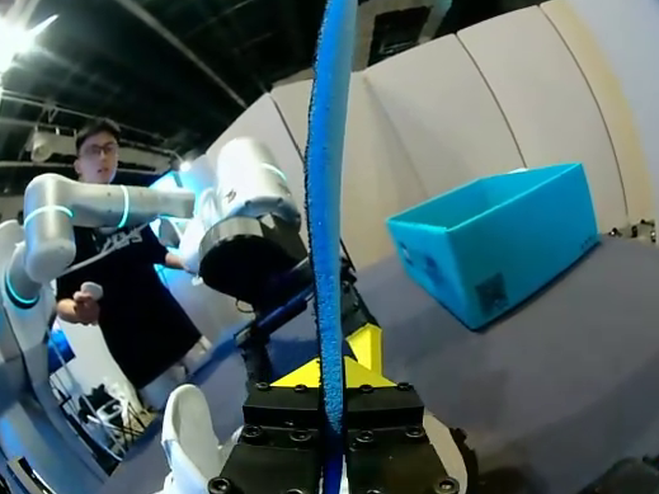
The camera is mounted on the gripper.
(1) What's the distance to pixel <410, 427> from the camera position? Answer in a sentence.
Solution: In camera coordinates, pixel <410, 427> has a depth of 6.5 cm.
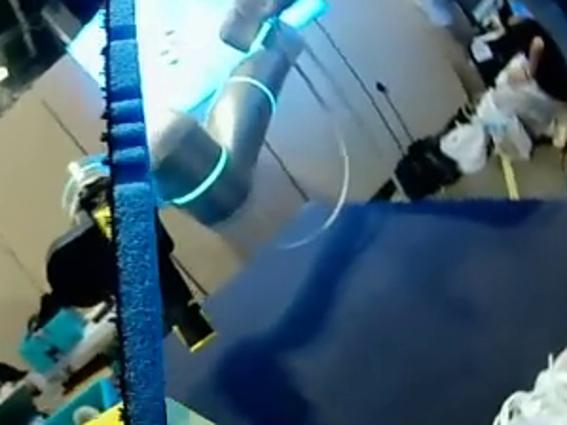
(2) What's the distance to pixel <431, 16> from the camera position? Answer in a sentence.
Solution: In camera coordinates, pixel <431, 16> has a depth of 258.8 cm.
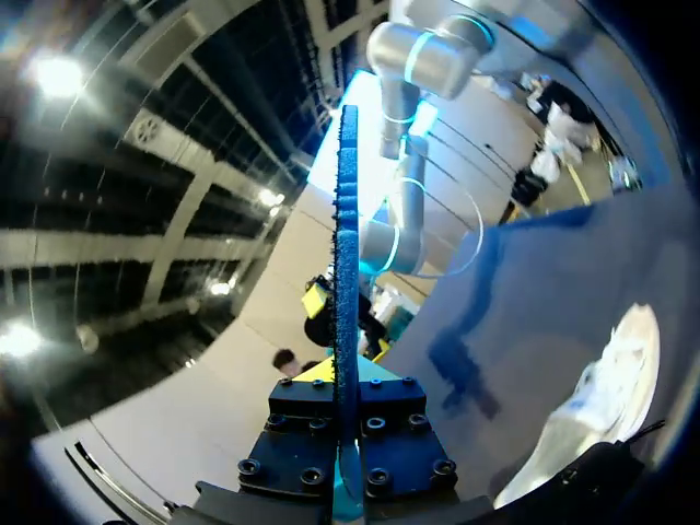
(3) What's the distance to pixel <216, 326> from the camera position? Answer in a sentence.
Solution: In camera coordinates, pixel <216, 326> has a depth of 526.5 cm.
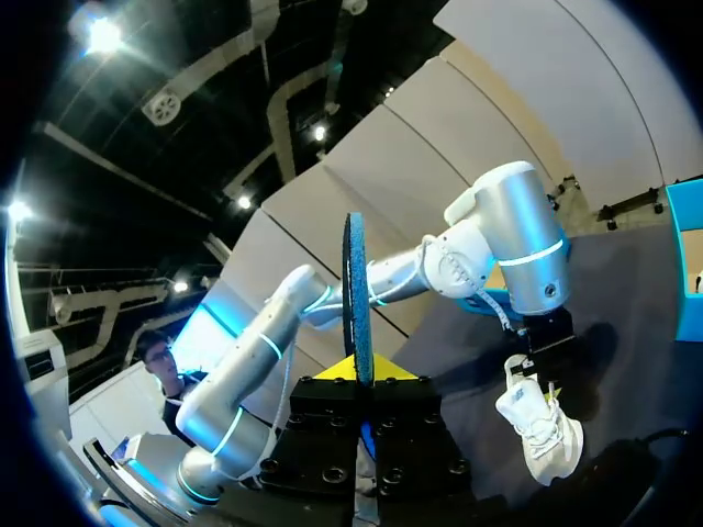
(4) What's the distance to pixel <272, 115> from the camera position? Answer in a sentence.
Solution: In camera coordinates, pixel <272, 115> has a depth of 375.6 cm.
